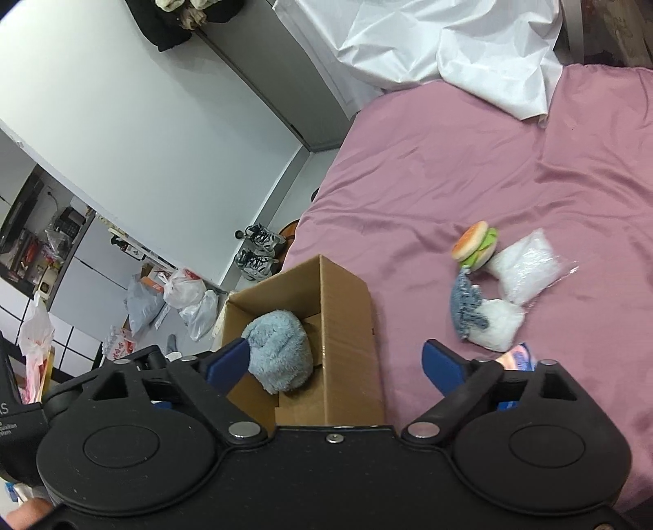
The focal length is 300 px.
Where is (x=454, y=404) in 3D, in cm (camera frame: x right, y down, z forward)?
(3.0, 3.3, 6.6)

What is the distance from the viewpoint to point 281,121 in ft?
4.915

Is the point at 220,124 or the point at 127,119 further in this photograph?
the point at 220,124

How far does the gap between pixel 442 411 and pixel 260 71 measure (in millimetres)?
1563

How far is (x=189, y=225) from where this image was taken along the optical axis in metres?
1.230

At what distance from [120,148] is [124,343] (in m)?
1.446

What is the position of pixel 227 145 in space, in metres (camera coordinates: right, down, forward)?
(-0.505, -0.585, 1.301)

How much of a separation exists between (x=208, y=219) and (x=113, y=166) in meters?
0.512

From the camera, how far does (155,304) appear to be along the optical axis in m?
1.739

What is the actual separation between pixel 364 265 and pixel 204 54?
1.417 meters

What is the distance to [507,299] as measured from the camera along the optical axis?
0.232 meters

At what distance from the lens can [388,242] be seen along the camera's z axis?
367 millimetres

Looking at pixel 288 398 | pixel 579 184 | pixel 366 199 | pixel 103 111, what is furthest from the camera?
pixel 103 111

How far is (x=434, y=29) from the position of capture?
19.22 inches

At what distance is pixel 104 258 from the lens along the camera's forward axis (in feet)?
5.932

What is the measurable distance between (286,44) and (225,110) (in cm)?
43.8

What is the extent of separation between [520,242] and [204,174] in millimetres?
1320

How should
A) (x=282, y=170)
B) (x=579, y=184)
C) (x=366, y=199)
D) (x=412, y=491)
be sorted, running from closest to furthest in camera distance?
(x=412, y=491) → (x=579, y=184) → (x=366, y=199) → (x=282, y=170)

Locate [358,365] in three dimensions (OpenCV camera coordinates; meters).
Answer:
(0.020, 0.084, 0.256)

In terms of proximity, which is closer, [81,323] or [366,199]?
[366,199]

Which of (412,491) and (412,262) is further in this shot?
(412,262)

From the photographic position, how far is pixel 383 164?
457 millimetres

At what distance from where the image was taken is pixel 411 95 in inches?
19.77
